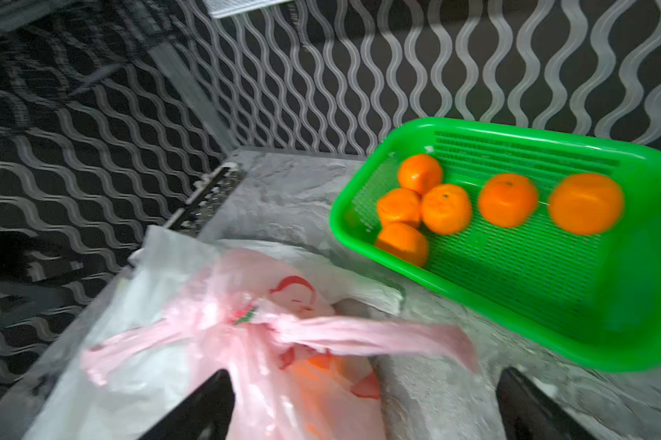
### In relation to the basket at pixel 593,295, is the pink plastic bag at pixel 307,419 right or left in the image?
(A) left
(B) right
(A)

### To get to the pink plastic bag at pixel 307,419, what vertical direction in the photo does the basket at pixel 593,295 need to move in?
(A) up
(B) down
(B)

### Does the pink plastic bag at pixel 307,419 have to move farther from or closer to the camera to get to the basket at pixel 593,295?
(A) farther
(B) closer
(A)

